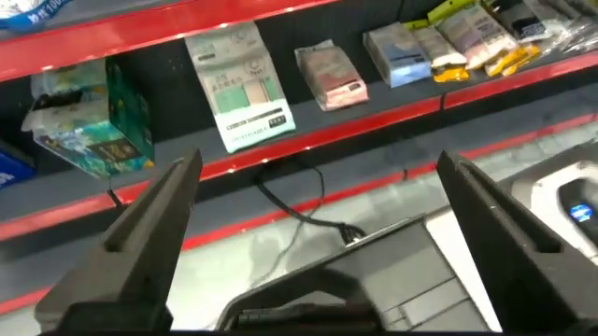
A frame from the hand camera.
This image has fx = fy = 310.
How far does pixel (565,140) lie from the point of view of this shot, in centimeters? Approx. 132.6 cm.
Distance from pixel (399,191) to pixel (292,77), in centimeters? Approx. 66.0 cm.
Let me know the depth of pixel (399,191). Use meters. Approx. 1.218 m.
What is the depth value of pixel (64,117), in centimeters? Approx. 55.9 cm.
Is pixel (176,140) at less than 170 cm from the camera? Yes.
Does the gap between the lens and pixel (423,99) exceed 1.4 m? No.
